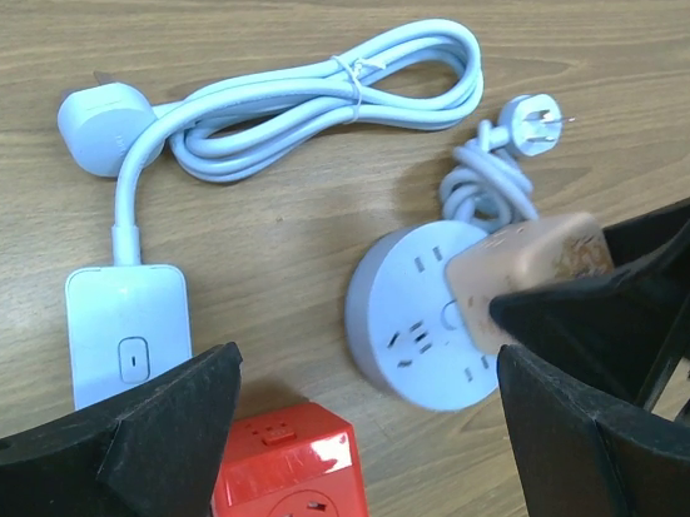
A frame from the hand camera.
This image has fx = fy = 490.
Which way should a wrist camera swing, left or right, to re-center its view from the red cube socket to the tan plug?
right
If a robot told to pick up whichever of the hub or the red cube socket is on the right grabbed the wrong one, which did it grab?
the red cube socket
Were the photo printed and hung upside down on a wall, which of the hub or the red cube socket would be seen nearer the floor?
the hub
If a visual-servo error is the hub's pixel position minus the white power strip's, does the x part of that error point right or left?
right
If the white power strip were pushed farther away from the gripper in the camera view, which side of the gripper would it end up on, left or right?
left
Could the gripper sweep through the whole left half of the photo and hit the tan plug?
no
